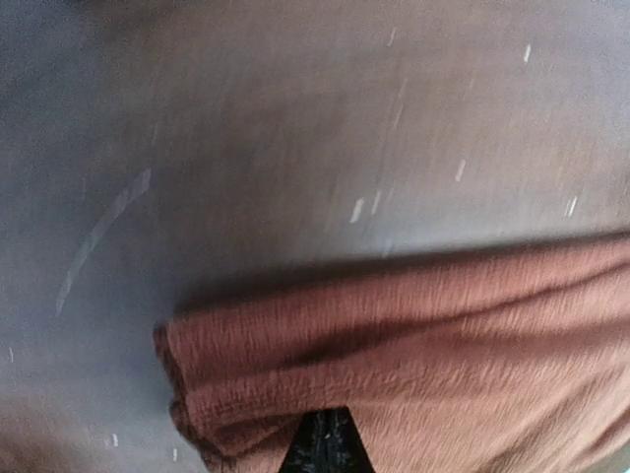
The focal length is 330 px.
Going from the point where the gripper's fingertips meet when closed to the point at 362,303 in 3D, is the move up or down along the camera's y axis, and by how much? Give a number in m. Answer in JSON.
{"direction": "up", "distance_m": 0.037}

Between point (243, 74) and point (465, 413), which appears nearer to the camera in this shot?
point (243, 74)

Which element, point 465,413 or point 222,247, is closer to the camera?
point 222,247

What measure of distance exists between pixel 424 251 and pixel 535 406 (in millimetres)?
96

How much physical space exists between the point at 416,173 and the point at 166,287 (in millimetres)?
77

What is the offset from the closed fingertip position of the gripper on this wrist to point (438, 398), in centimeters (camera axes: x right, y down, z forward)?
(3.8, -0.1, 0.7)

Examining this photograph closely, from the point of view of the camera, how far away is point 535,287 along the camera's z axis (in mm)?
100

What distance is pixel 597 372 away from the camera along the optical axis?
11.7cm

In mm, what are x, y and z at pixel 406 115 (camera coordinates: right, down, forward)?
(23, -36, 85)

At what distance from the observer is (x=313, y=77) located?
80 mm

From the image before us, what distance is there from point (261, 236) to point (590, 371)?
0.16 meters

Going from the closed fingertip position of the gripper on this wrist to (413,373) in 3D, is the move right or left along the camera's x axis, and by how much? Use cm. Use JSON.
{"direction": "right", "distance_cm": 2.7}

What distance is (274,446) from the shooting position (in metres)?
0.10

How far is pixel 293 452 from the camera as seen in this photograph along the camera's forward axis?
0.07 m

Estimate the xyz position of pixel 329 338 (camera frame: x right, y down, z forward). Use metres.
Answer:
(0.002, 0.026, 0.092)

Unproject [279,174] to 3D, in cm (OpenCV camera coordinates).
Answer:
(-1.1, -1.9, 8.4)

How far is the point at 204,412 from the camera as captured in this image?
0.290 ft

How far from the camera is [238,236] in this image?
86 millimetres

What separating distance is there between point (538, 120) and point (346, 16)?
0.236 feet

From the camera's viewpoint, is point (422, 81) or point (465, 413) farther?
point (465, 413)

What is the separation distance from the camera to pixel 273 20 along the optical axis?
0.07 m

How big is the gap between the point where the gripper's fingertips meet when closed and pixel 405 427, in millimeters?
31

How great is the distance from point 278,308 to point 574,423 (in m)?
0.17

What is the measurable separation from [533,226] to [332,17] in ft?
0.30

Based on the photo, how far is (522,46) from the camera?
0.09 metres
